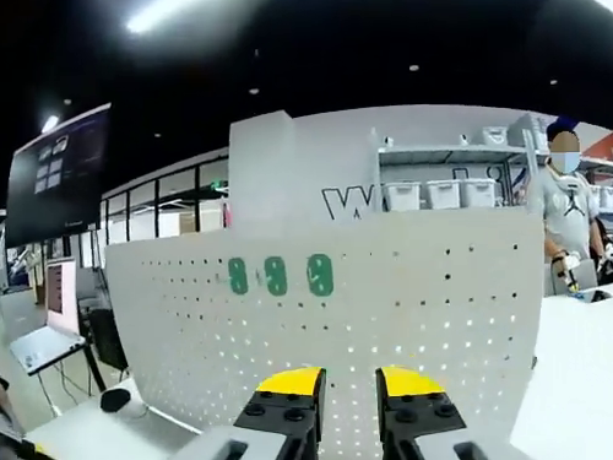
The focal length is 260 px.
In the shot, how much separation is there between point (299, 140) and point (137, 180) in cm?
385.2

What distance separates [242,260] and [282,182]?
8.631 ft

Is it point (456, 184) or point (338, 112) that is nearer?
point (456, 184)

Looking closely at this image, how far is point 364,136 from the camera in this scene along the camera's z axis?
267.1 centimetres

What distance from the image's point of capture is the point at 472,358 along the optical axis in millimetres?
211

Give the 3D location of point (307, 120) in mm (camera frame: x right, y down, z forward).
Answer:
(-24, -1282, 2871)

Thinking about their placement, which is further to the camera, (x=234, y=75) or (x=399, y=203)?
(x=234, y=75)

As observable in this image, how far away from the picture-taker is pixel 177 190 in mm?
4196

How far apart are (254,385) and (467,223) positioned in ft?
1.075

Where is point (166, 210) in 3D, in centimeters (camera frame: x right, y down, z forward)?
(-262.8, -39.3, 432.5)

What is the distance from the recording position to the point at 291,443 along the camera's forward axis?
2.01 inches

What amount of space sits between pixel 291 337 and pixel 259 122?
3113 millimetres

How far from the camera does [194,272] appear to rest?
12.81 inches

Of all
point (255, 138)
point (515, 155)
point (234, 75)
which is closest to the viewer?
point (515, 155)

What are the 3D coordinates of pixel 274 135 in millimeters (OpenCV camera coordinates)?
(-405, -1108, 2912)

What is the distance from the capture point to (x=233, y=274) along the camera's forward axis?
0.303 metres

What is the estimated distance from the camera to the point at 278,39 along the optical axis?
6.142 feet

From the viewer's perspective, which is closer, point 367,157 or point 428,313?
point 428,313

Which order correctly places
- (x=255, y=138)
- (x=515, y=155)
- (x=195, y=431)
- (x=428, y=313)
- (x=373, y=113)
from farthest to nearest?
1. (x=255, y=138)
2. (x=373, y=113)
3. (x=515, y=155)
4. (x=195, y=431)
5. (x=428, y=313)

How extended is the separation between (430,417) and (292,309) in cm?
22.9

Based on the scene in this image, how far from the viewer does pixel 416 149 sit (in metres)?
2.020

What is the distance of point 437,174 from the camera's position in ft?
7.991

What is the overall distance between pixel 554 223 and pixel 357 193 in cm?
198.0
